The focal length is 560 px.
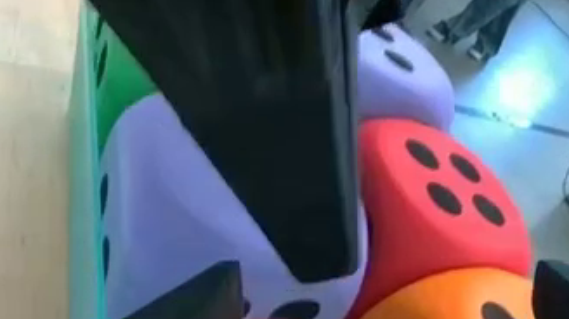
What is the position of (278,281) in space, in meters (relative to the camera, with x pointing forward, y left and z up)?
(0.167, 0.002, -0.037)

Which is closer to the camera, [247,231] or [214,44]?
[214,44]

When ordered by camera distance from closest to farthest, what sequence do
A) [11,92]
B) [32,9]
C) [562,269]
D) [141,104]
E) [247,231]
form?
[562,269]
[247,231]
[141,104]
[11,92]
[32,9]

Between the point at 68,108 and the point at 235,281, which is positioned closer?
the point at 235,281

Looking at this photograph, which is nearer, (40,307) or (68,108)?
(40,307)

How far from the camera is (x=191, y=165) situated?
0.17 m

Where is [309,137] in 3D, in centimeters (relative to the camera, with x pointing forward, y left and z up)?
(10.6, -0.5, 0.4)

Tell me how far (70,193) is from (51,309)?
2.12 inches

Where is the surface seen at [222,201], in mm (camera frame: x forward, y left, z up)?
(165, 17, -12)

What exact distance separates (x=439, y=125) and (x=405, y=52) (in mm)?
43

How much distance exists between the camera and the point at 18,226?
0.23 meters

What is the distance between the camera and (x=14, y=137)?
25.8cm

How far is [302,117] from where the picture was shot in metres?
0.10

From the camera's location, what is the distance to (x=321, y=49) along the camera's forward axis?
10.2 cm

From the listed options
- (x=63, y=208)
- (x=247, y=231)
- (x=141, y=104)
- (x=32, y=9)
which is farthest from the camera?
(x=32, y=9)

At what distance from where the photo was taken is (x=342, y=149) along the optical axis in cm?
10.9

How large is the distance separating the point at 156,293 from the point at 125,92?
3.26 inches

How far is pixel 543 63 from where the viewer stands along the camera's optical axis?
378.3 centimetres

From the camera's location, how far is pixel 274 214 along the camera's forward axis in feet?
0.36

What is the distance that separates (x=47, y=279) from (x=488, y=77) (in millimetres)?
3131

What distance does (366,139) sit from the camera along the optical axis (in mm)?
228

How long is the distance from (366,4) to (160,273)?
0.09 meters

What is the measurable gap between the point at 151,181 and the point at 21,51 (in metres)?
0.18
